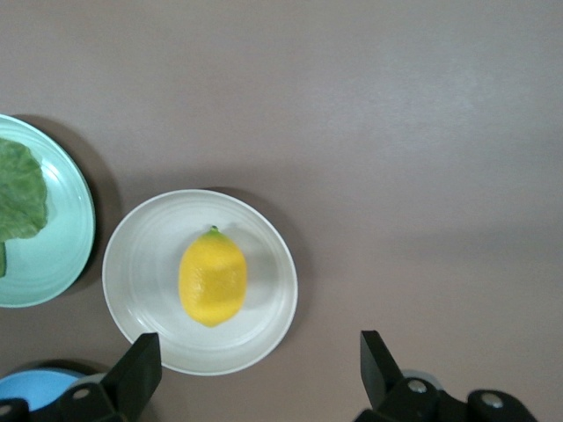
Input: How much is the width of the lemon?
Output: 7.1 cm
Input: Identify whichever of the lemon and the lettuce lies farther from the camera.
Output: the lettuce
